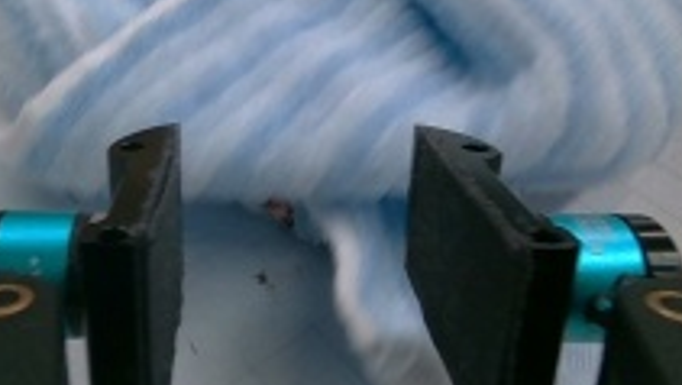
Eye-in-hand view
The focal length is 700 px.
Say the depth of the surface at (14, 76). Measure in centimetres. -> 18.0 centimetres
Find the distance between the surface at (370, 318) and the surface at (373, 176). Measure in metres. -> 0.030 metres
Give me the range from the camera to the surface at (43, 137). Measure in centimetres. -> 15.5 centimetres
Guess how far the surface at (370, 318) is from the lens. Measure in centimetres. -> 14.0 centimetres
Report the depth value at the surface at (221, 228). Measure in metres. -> 0.190 metres
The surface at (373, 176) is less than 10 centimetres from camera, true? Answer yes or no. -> no
